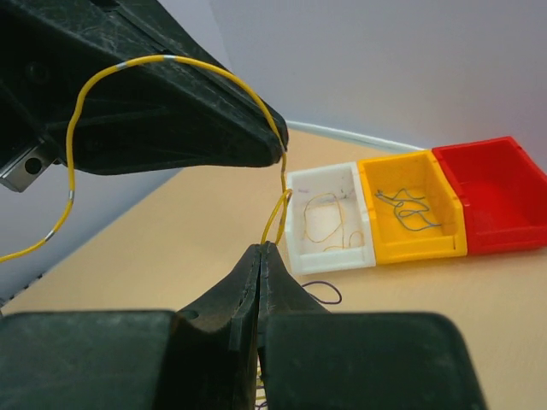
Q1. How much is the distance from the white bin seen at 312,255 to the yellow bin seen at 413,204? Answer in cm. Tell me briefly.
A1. ~20.3cm

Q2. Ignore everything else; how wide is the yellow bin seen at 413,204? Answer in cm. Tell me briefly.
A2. Around 11.9cm across.

